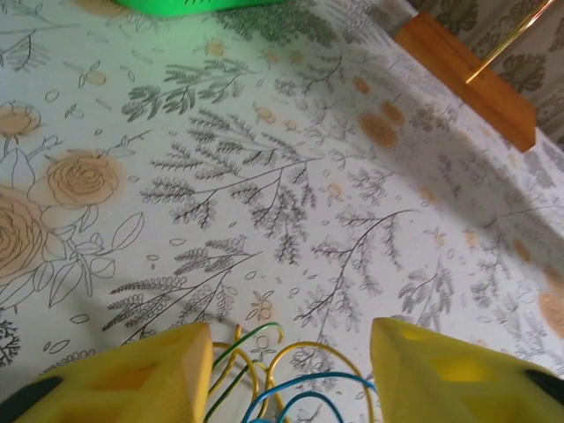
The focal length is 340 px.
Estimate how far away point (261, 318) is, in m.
0.15
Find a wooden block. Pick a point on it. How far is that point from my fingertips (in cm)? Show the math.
Where the fingertips would meet: at (291, 337), depth ≈ 9.4 cm
Wooden block: at (426, 40), depth ≈ 41.5 cm
Ahead = object depth - fingertip depth = 41.5 - 9.4 = 32.1 cm
Right of the fingertips ≈ 17.0 cm
Down from the fingertips ≈ -24.4 cm
Total distance = √(ahead² + right² + down²) = √(32.1² + 17.0² + (-24.4)²) = 43.8 cm
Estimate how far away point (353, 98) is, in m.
0.29
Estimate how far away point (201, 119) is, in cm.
19.9
